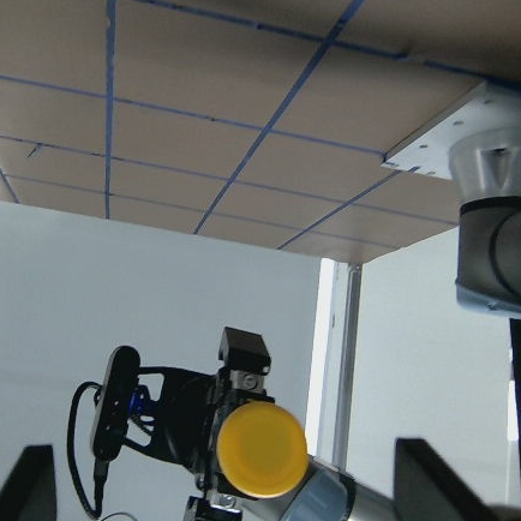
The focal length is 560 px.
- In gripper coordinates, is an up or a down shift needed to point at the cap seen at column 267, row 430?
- down
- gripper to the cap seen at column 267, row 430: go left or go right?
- right
